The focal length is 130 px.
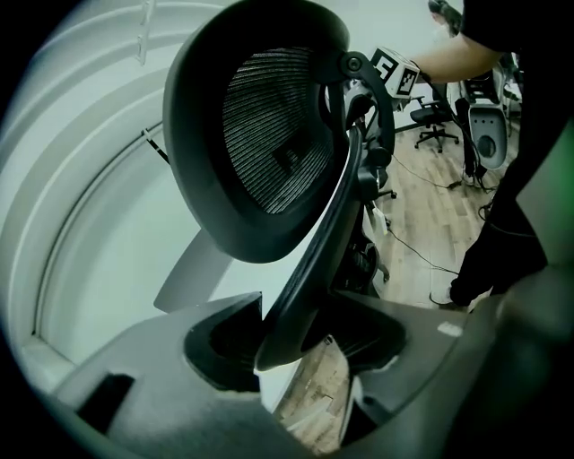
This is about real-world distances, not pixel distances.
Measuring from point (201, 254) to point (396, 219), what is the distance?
1487 mm

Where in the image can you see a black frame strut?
(316, 252)

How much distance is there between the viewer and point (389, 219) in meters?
1.08

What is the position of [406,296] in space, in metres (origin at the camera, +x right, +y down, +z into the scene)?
(0.772, 0.448, 0.666)

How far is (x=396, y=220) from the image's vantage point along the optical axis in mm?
1023

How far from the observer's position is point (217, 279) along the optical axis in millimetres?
650

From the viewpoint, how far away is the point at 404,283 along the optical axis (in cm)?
72.1

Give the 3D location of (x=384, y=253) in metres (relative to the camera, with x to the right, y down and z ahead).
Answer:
(0.754, 0.198, 0.936)

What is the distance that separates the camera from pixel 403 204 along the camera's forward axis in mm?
1065

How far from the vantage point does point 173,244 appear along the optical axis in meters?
0.66

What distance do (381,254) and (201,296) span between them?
1243 millimetres

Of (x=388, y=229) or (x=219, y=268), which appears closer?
(x=219, y=268)

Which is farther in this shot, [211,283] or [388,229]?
[388,229]

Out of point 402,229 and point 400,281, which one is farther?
point 402,229

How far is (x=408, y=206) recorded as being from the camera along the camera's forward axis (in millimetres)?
1019

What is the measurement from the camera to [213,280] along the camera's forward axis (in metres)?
0.63

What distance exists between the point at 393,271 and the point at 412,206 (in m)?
0.67

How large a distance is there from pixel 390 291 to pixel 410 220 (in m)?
0.65
